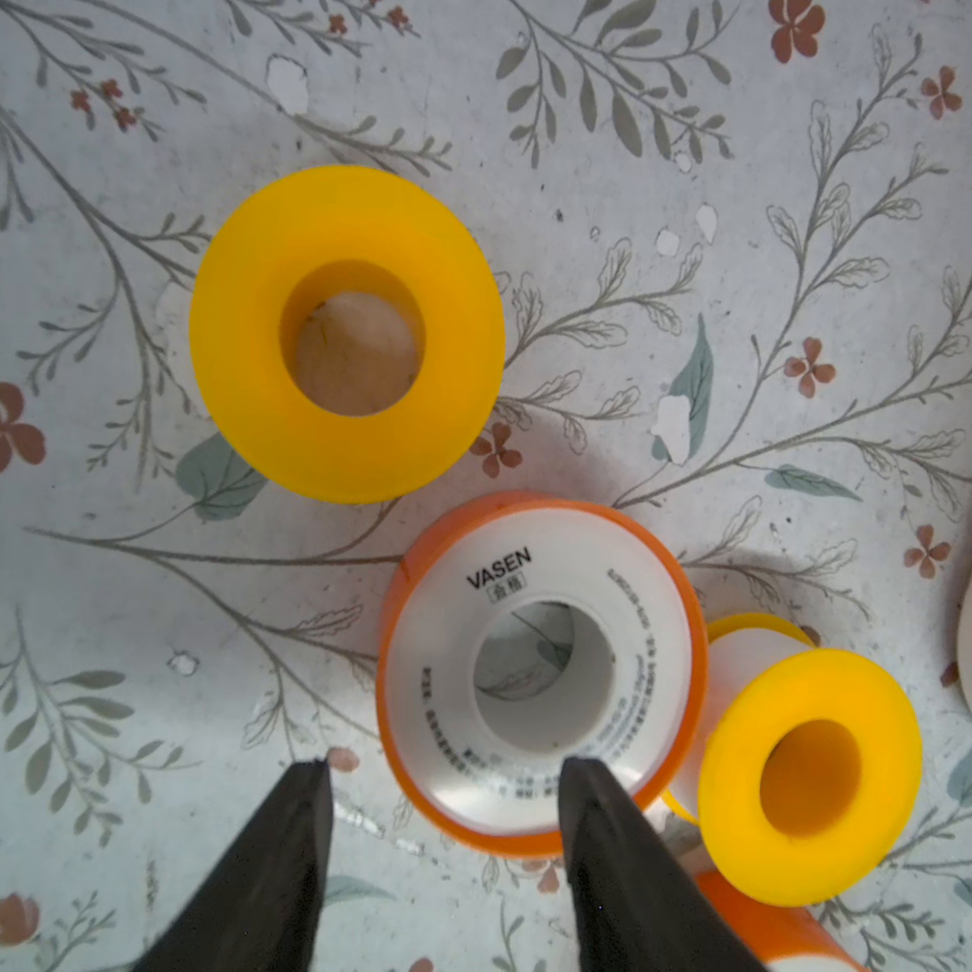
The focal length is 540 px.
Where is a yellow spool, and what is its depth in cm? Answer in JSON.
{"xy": [338, 231], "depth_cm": 10.0}
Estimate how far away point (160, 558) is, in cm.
12.0
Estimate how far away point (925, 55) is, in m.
0.137
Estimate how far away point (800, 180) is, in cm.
13.5
